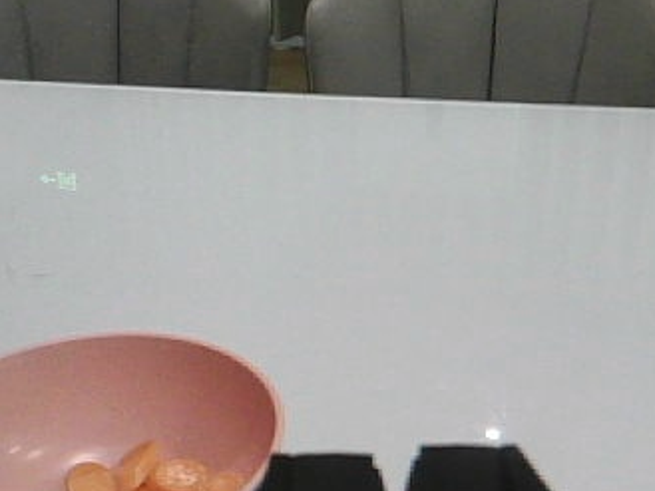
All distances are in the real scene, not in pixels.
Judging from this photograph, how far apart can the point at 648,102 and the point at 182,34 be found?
619 mm

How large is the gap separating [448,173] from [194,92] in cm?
30.4

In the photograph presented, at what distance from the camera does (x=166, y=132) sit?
81.7 cm

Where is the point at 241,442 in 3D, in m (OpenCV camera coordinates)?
(-0.033, 0.075, 0.376)

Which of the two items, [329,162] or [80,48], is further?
[80,48]

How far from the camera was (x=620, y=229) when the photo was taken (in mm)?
634

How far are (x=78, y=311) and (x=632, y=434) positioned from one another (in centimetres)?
29.6

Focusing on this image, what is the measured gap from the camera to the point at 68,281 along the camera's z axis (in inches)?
22.53

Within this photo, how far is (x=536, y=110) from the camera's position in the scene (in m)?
0.871

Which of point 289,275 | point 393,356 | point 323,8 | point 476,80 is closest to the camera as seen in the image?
point 393,356

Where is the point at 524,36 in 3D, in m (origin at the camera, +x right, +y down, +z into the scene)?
(0.254, -0.269, 1.256)

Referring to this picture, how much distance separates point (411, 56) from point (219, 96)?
437 millimetres

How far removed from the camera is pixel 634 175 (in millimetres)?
719

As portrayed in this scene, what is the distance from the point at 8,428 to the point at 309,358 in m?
0.158

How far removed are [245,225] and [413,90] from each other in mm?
694

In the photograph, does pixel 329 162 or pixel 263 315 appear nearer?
pixel 263 315

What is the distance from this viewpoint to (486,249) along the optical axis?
23.90 inches

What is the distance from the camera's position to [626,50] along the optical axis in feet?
3.834

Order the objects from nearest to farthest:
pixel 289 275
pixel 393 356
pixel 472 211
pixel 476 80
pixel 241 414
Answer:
pixel 241 414 → pixel 393 356 → pixel 289 275 → pixel 472 211 → pixel 476 80

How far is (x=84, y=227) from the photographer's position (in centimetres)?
64.3

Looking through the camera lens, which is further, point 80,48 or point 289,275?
point 80,48

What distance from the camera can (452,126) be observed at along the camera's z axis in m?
0.828

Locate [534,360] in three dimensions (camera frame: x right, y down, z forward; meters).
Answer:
(0.104, 0.058, 0.488)
